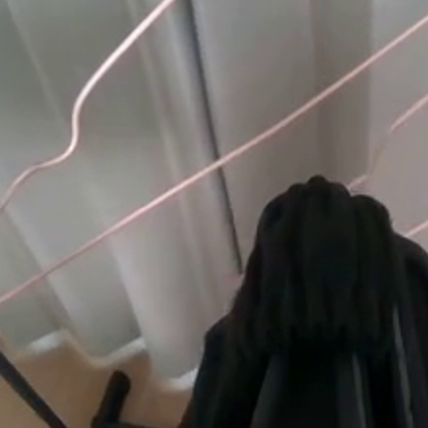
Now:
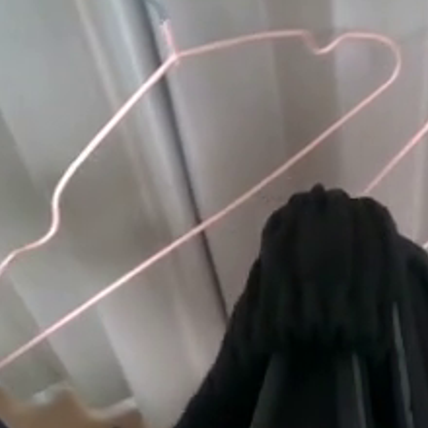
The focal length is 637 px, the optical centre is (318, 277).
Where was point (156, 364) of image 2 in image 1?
[168, 301]
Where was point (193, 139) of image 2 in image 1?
[216, 64]
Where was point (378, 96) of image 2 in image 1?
[419, 26]
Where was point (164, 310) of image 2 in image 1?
[177, 244]
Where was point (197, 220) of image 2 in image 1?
[215, 154]
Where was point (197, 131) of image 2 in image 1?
[220, 56]
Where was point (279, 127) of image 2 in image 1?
[308, 57]
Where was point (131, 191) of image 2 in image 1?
[145, 121]
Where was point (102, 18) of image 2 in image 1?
out of view
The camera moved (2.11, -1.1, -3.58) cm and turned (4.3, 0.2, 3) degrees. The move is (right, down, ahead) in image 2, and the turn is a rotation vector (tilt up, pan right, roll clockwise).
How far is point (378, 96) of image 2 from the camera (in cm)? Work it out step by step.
Match in image 1: (419, 26)
Lens distortion: small
With the camera's turn undone = (419, 26) rotated by (-4.3, -0.2, -3) degrees = (402, 75)
Shift in x = 402 − 378 = 24 px
Pixels from centre = 402 − 318 = 84 px
Depth = (focal length × move right − pixels from centre × move ahead) / shift = (637 × 2.11 − 84 × (-3.58)) / 24 = (1344.07 − (-300.72)) / 24 = 1644.79 / 24 = 68.5 cm
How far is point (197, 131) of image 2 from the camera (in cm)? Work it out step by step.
Match in image 1: (220, 56)
Lens distortion: small
With the camera's turn undone = (220, 56) rotated by (-4.3, -0.2, -3) degrees = (210, 113)
Shift in y = 113 − 131 = -18 px
Pixels from centre = 113 − 277 = -164 px
Depth = (focal length × move down − pixels from centre × move ahead) / shift = (637 × (-1.1) − (-164) × (-3.58)) / (-18) = (-700.7 − 587.12) / (-18) = -1287.82 / (-18) = 71.5 cm
